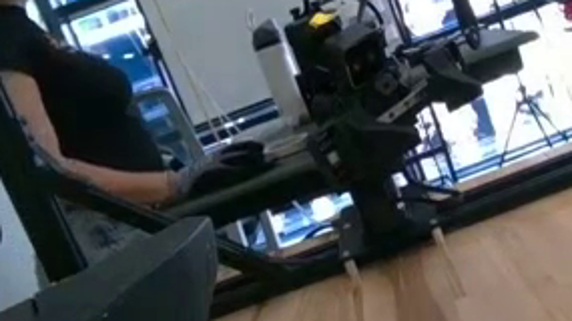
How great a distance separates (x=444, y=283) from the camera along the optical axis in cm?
62.2

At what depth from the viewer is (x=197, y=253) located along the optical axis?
103 millimetres

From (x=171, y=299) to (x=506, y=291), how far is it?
51.2 cm

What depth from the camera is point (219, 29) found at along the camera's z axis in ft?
12.123

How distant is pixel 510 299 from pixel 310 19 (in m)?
0.331

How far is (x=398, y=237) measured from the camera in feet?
2.476

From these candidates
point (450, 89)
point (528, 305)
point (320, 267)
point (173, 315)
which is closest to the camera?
point (173, 315)

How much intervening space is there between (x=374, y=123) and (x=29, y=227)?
46.4 cm

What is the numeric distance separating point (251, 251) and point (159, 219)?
5.47 inches

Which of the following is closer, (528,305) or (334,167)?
(528,305)

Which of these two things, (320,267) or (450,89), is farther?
(320,267)

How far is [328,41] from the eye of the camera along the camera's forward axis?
618mm

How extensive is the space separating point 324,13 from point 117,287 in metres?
0.599

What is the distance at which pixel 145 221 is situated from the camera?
86.9 cm

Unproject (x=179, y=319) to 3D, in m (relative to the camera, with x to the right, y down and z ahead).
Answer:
(-0.014, 0.022, 0.097)

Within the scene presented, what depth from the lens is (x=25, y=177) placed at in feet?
2.677

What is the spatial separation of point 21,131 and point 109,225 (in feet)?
0.581

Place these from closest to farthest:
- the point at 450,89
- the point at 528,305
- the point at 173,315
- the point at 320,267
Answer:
the point at 173,315, the point at 528,305, the point at 450,89, the point at 320,267

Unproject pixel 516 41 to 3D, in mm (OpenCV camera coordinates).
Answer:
(450, -233, 1214)

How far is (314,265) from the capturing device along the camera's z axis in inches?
30.79

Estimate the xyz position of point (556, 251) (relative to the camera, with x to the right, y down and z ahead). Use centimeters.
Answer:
(25.3, 8.6, 58.0)

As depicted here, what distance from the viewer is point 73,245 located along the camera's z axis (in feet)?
2.759

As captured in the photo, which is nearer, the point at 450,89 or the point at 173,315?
the point at 173,315
